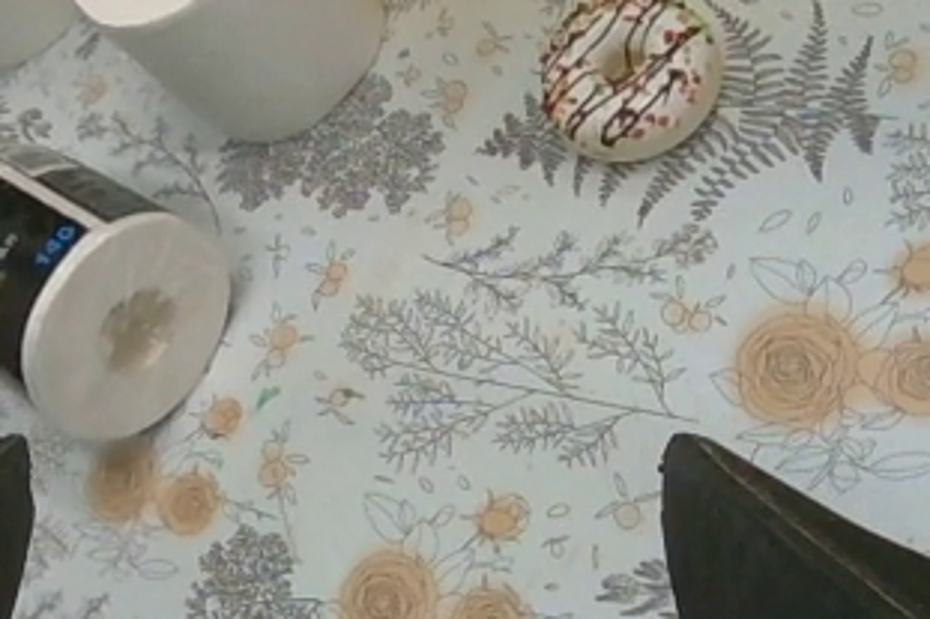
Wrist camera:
Question: If the arm slides the white donut to the right in the image, does that move it away from or toward the carried roll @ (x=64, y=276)?
A. toward
B. away from
Answer: B

Question: Numbering the items starting from the image's left edge, which gets number 1, the white donut or the carried roll?
A. the white donut
B. the carried roll
Answer: B

